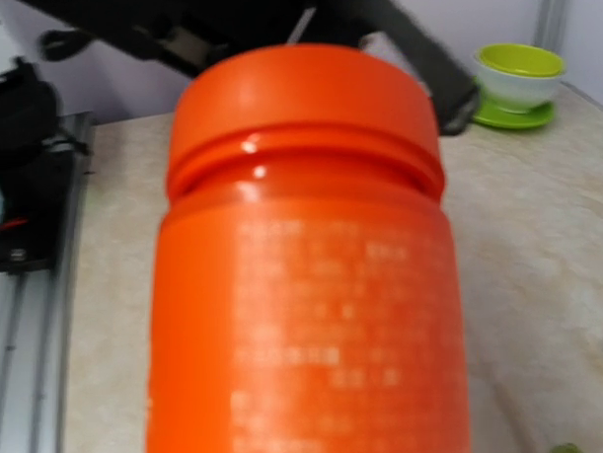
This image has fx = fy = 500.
camera to the spot at 332,8 distance pls
Measure in inches. Tell me briefly.
Around 6.6 inches.

When you look at this picture and think about how far things are from the camera, which would you say is nearer, the spot at 573,166 or the spot at 514,278? Tell me briefly.
It looks like the spot at 514,278 is nearer.

Could you estimate how far the spot at 338,57 is from the camera in inches? Tell me briefly.
Looks like 2.8 inches.

Check whether the spot at 347,197 lies at a greater depth than the spot at 72,334.
No

How much is the distance from the spot at 338,57 to the spot at 332,8 in inches? Tell me briefly.
approx 4.3 inches

Between the spot at 72,334 and the spot at 573,166, how far is it in inches? Tell me briefly.
Straight line: 21.4 inches.

If I'm looking through this camera, how far away is the spot at 466,264 in inches? Tell me briefly.
Around 16.5 inches.

